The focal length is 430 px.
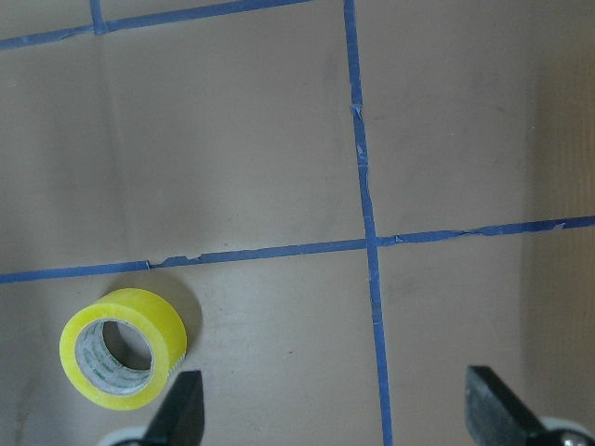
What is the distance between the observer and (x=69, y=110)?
42.8 centimetres

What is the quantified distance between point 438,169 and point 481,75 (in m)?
0.092

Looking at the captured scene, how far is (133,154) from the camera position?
1.407ft

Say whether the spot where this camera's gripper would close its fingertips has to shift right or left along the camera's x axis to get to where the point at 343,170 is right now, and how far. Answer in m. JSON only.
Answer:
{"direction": "right", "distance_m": 0.028}

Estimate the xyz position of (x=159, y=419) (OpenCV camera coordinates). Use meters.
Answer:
(-0.038, 0.053, 0.113)

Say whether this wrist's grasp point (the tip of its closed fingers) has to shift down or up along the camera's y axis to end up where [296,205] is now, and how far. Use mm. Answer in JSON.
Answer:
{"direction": "up", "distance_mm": 74}

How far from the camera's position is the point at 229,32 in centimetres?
40.3

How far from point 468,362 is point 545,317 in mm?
87

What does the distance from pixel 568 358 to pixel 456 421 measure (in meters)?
0.128

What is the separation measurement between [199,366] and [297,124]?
27.5cm

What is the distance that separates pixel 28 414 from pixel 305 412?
319mm

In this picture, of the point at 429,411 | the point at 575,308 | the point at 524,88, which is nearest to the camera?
the point at 524,88

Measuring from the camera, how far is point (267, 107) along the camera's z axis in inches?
16.16

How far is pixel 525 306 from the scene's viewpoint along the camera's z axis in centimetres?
41.9

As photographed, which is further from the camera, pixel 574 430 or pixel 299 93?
pixel 574 430

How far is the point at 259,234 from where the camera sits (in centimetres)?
43.1

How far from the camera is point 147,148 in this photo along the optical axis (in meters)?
0.427

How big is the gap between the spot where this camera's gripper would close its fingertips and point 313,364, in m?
0.302

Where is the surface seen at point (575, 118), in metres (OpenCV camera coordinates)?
(0.247, -0.093, 0.389)

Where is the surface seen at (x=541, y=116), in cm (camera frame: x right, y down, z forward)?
(21.8, -9.5, 39.1)

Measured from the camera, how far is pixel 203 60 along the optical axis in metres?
0.409

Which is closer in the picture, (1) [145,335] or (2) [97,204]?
(1) [145,335]

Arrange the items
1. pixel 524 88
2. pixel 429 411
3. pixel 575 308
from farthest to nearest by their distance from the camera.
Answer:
pixel 429 411
pixel 575 308
pixel 524 88

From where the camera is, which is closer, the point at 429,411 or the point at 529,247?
the point at 529,247

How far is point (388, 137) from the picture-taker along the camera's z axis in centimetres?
40.6

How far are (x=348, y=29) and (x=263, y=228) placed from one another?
0.203 m

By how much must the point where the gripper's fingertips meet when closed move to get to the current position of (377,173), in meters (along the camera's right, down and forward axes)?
(0.061, -0.105, 0.252)
